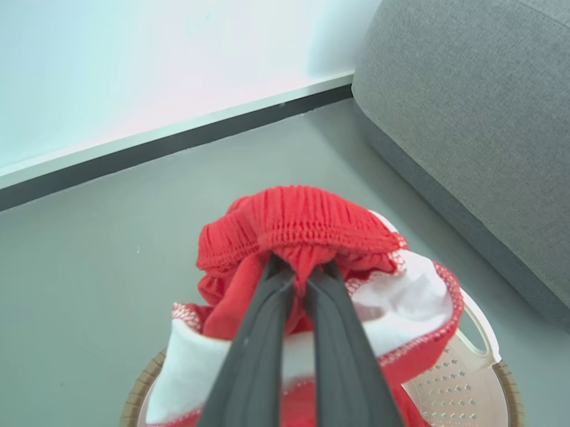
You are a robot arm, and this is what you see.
Camera distance of pixel (14, 268) (centimetres)? 38.5
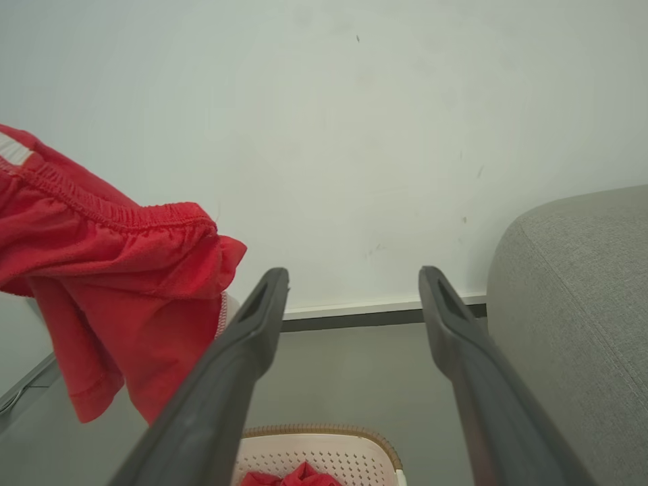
Camera distance of pixel (609, 295) (centimetres)? 26.2
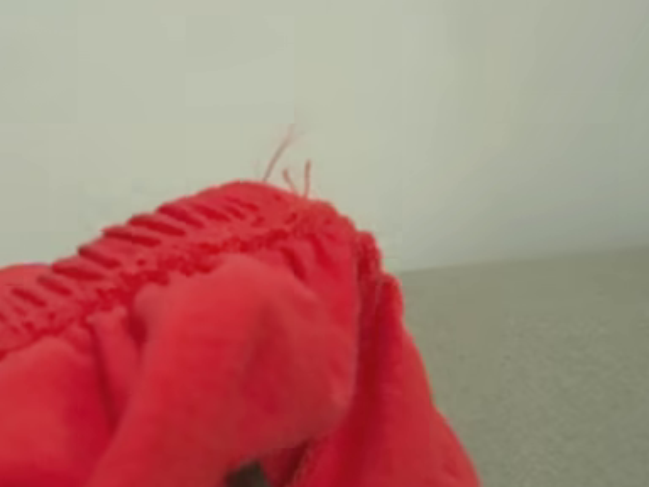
Camera distance of pixel (78, 153) (centimetres)? 64.5
